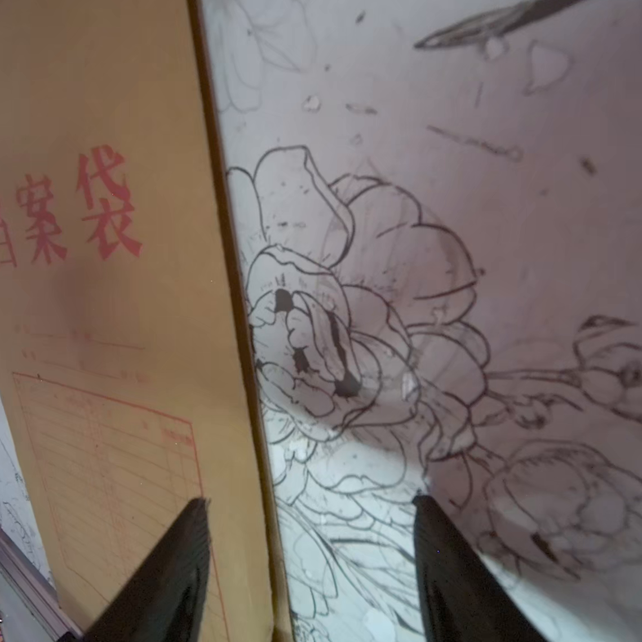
What forward distance along the approach axis separates the fingertips from the brown paper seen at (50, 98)? No need to be exact. Reply in plain English.
It's 105 millimeters.
Gripper needs to go left or right to reach the brown paper? Reply in plain English.
For the brown paper, it's left.
